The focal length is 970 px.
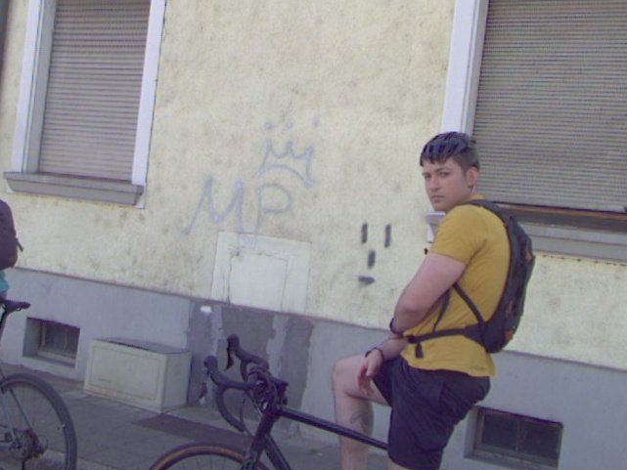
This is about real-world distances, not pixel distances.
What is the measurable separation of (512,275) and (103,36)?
5890 mm

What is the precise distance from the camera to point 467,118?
6.94 m

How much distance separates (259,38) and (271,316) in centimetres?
211

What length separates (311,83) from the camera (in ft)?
24.4

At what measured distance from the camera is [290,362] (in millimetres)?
7323

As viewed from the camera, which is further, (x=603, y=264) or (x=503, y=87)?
(x=503, y=87)

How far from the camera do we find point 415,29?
23.4 feet

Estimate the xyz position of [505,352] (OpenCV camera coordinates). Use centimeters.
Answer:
(69, 41, 362)

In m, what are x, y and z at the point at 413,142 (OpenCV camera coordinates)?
(0.71, -0.64, 7.10)

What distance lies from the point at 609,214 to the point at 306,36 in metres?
2.54

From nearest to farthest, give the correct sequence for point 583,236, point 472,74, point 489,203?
point 489,203 → point 583,236 → point 472,74

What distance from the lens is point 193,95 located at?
788cm

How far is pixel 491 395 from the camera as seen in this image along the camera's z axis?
11.8 ft

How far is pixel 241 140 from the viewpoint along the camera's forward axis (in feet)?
25.2

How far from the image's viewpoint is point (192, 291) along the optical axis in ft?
25.5

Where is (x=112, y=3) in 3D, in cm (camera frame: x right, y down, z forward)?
(-179, -199, 848)

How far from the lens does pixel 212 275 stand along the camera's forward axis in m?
7.71

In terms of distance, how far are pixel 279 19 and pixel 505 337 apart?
459 centimetres

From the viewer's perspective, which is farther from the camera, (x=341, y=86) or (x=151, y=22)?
(x=151, y=22)

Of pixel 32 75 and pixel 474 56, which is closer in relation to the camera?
pixel 474 56

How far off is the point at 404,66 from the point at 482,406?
156 inches

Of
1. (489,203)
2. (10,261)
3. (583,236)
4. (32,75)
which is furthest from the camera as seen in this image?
(32,75)

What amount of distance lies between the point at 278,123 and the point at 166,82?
3.69 feet
